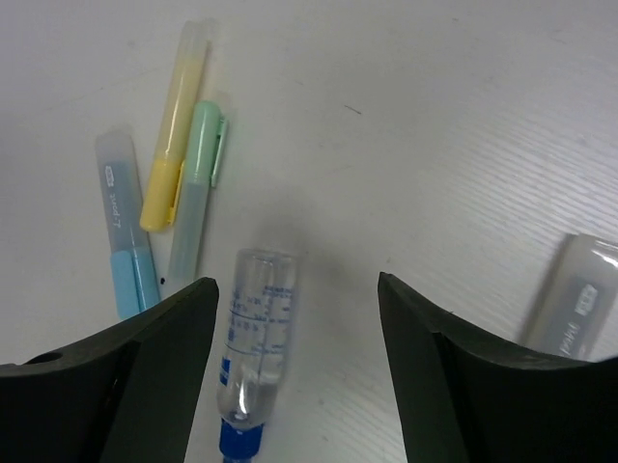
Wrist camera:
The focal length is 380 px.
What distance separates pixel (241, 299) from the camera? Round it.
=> Measured from the camera, pixel (241, 299) is 19 centimetres away.
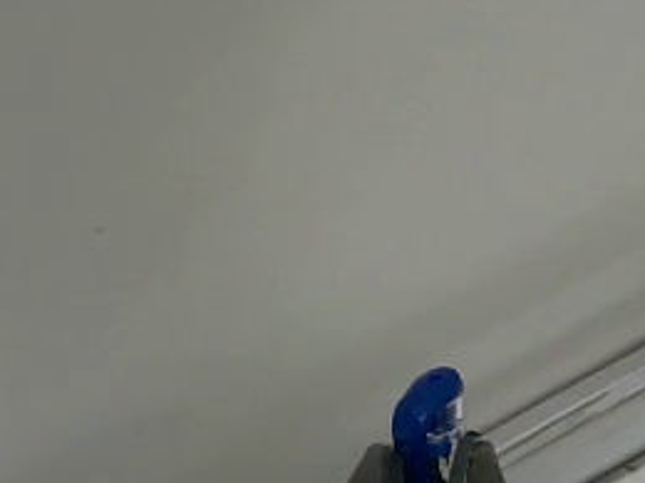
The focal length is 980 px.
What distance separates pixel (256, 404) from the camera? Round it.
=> Measured from the camera, pixel (256, 404) is 33 centimetres away.
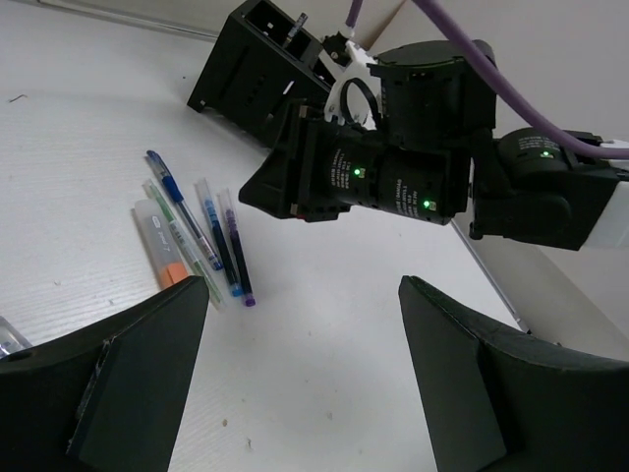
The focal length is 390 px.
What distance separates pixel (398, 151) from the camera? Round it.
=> Measured from the camera, pixel (398, 151) is 28 centimetres away.
